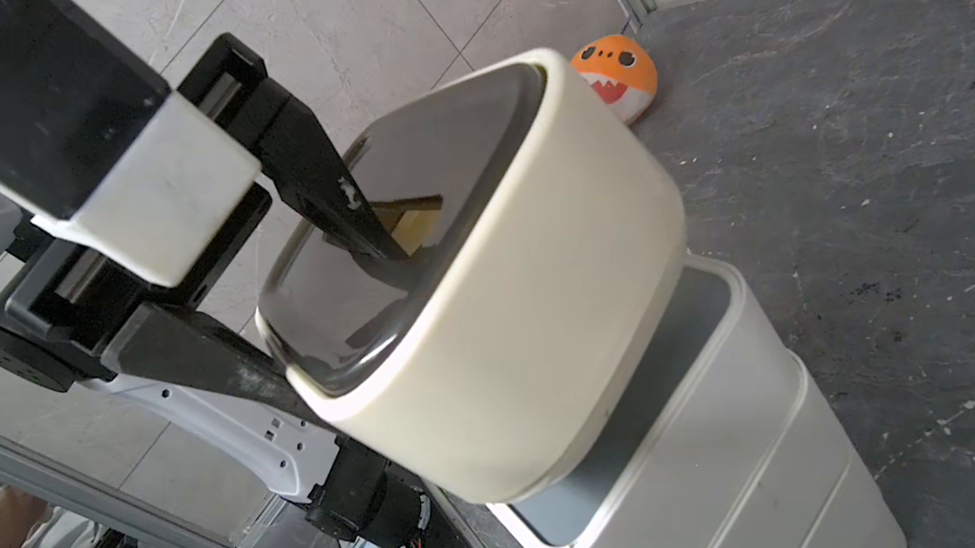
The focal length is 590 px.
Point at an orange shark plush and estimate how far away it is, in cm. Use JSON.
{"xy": [611, 65], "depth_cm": 72.3}
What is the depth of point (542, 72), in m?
0.157
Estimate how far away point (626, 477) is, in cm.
20.1
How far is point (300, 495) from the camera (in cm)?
48.7
